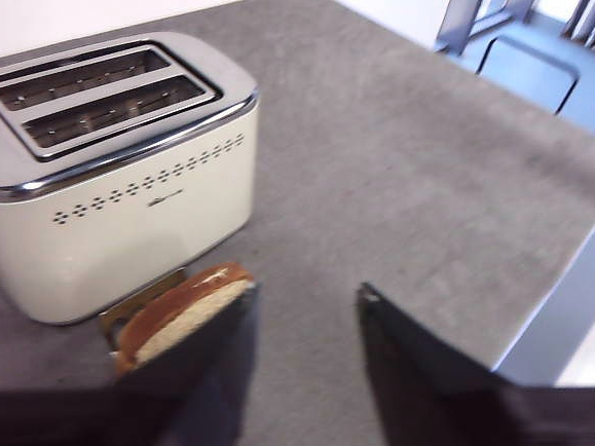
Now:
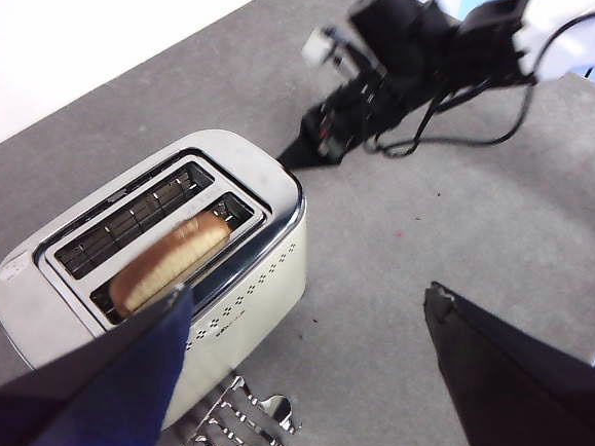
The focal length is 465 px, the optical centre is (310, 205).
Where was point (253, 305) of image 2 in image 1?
[192, 190]
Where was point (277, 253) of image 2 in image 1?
[222, 133]
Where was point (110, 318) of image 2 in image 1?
[39, 141]
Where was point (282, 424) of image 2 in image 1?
hidden
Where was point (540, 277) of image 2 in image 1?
[480, 241]
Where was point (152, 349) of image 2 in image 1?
on the gripper
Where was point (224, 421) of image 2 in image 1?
hidden
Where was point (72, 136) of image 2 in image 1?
hidden
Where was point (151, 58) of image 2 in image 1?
[128, 27]
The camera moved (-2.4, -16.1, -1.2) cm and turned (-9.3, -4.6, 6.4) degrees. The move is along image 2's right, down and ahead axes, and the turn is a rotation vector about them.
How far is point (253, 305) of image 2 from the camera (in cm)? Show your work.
Match in image 1: (192, 190)
Lens distortion: small
Corrected for the turn = (192, 190) rotated by (9.3, 4.6, -6.4) degrees = (224, 126)
Parallax in y = 126 - 305 = -179 px
Pixels from centre = 126 - 205 = -79 px
Depth = (focal length · move down - pixels from centre · move ahead) / parallax = (465 · (-16.1) - (-79) · (-1.2)) / (-179) = (-7486.5 - 94.8) / (-179) = -7581.3 / (-179) = 42.4 cm
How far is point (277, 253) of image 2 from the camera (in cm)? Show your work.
Match in image 1: (222, 133)
Lens distortion: small
Corrected for the turn = (222, 133) rotated by (9.3, 4.6, -6.4) degrees = (246, 63)
Parallax in y = 63 - 253 = -190 px
Pixels from centre = 63 - 205 = -142 px
Depth = (focal length · move down - pixels from centre · move ahead) / parallax = (465 · (-16.1) - (-142) · (-1.2)) / (-190) = (-7486.5 - 170.4) / (-190) = -7656.9 / (-190) = 40.3 cm
